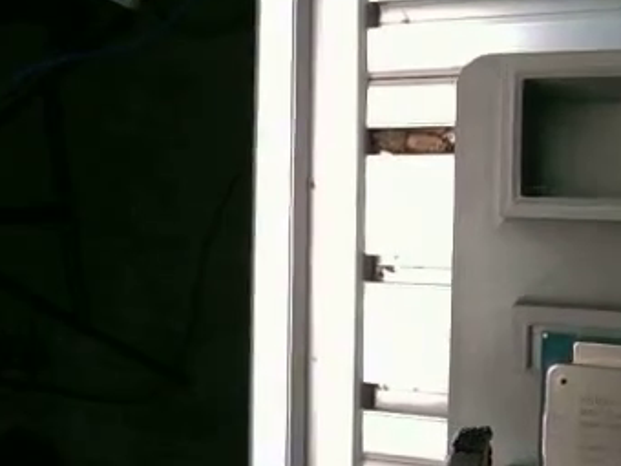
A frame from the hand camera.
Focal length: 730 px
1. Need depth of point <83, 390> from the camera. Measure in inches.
43.9 in
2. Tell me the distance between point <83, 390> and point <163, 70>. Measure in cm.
50.1 cm
